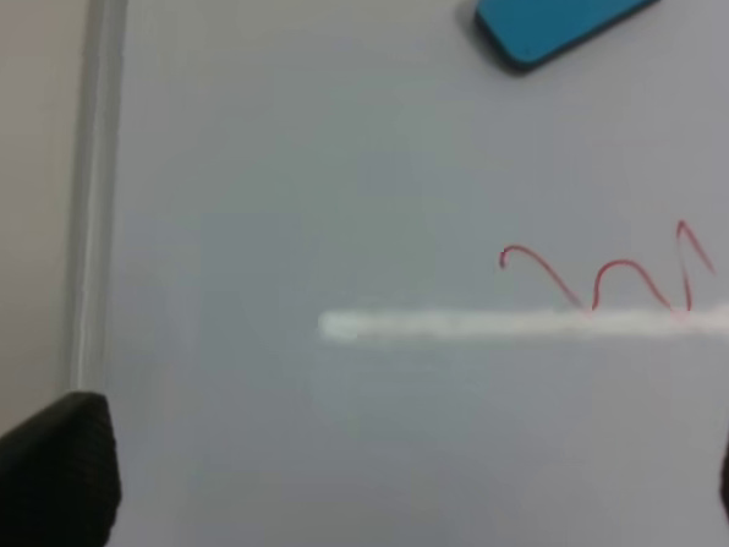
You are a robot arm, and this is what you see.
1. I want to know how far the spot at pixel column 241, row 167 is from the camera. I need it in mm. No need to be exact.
384 mm
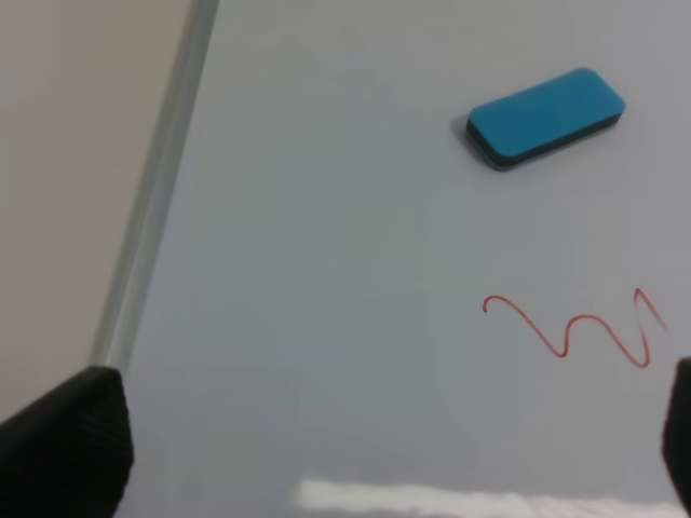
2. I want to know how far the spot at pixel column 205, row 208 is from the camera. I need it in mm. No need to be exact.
420 mm
